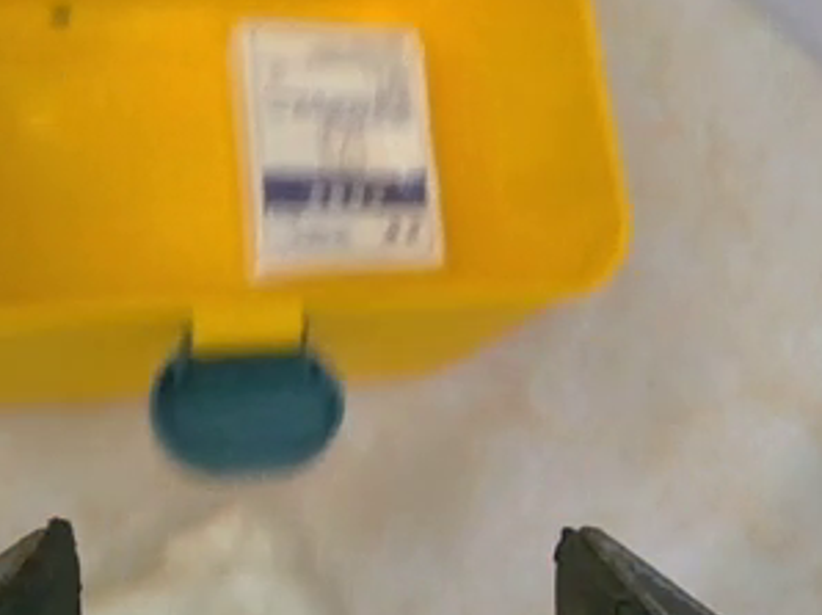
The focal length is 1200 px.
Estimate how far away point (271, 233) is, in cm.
40.2
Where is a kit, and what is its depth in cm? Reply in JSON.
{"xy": [6, 332], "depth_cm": 28.0}
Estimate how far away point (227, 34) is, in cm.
43.8
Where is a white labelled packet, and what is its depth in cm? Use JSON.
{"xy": [337, 147], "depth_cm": 41.4}
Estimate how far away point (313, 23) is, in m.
0.445
